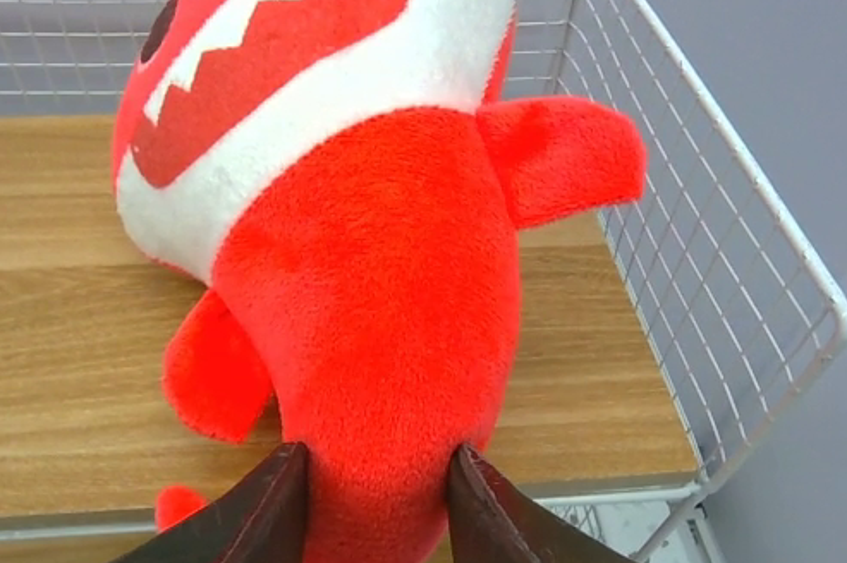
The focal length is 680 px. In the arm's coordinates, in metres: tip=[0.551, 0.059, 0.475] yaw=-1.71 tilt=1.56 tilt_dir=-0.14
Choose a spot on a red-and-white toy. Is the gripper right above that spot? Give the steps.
Red-and-white toy: pixel (353, 227)
Going straight down, the gripper lands at: (375, 453)
Error right in the picture ≈ -0.005 m
Error up in the picture ≈ 0.027 m
Picture right, in the arm's axes = (cos(yaw), sin(yaw)) = (cos(-1.71), sin(-1.71)) = (-0.139, -0.990)
Picture up, in the arm's axes = (-sin(yaw), cos(yaw)) = (0.990, -0.139)
Move = error right × picture right + error up × picture up = -0.005 × (-0.139, -0.990) + 0.027 × (0.990, -0.139) = (0.027, 0.001) m
Target = tip + move = (0.551, 0.059) + (0.027, 0.001) = (0.578, 0.060) m
Length of the move = √(0.027² + 0.001²) = 0.027 m
Lined up (within 0.02 m)? 0.027 ≥ 0.02, so no
